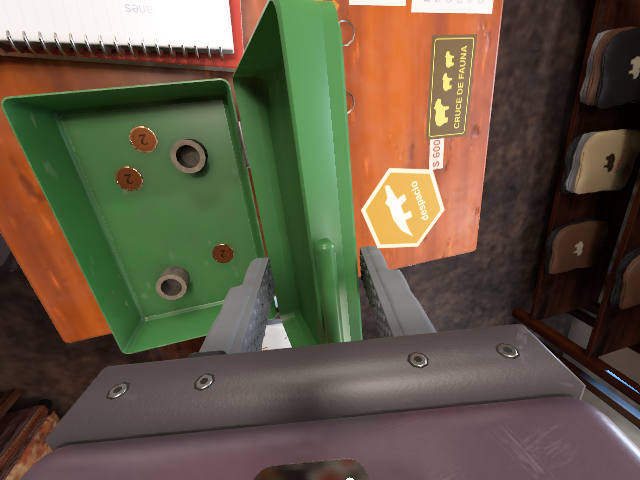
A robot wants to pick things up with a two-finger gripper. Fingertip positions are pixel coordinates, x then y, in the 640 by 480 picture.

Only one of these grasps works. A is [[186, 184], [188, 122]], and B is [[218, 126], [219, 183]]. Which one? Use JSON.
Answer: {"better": "A", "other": "slips"}

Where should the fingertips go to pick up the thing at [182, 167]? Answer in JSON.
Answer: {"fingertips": [[175, 129], [206, 178]]}

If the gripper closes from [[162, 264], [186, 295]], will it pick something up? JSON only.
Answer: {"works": true}

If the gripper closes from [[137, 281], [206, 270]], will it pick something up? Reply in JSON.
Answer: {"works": true}

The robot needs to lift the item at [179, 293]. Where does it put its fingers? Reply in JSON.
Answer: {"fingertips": [[149, 271], [197, 287]]}

